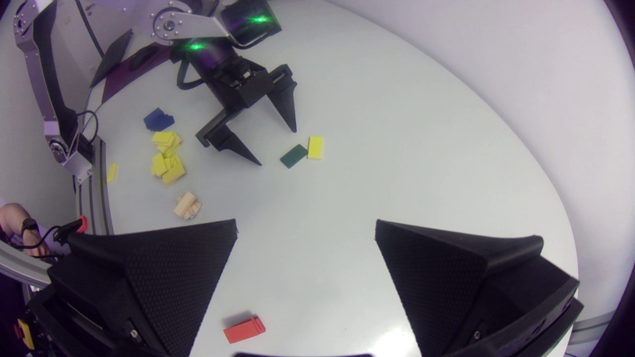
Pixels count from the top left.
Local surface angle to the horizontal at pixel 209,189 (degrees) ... 0
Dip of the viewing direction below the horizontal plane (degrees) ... 63
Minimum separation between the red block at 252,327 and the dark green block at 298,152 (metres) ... 0.224
